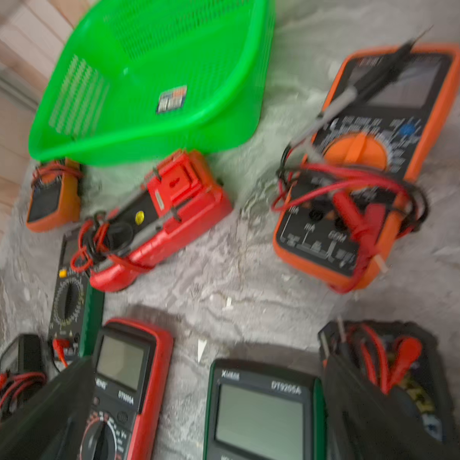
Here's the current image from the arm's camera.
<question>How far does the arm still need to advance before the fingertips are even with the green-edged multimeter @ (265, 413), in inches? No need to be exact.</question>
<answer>2 inches forward.</answer>
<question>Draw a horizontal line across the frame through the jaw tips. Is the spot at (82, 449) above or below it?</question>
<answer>In the frame, the spot at (82, 449) is below the jaw tips.</answer>
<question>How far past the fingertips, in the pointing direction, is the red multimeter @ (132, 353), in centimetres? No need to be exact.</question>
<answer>11 centimetres or so.</answer>
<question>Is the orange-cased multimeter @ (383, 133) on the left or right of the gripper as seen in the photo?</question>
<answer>The answer is right.</answer>
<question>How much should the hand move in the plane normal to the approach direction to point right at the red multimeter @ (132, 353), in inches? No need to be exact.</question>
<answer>It's 3 inches left and 5 inches down in the gripper's frame.</answer>
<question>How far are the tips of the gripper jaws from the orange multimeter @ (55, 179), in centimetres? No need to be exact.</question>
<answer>Distance is 45 centimetres.</answer>
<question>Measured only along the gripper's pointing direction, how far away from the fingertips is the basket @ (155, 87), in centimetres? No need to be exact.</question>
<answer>About 43 centimetres along the axis.</answer>
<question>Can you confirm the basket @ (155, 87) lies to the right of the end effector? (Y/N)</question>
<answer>N</answer>
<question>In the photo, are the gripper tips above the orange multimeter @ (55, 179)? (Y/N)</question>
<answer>N.</answer>
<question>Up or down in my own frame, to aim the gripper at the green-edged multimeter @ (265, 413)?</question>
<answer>You'd move down.</answer>
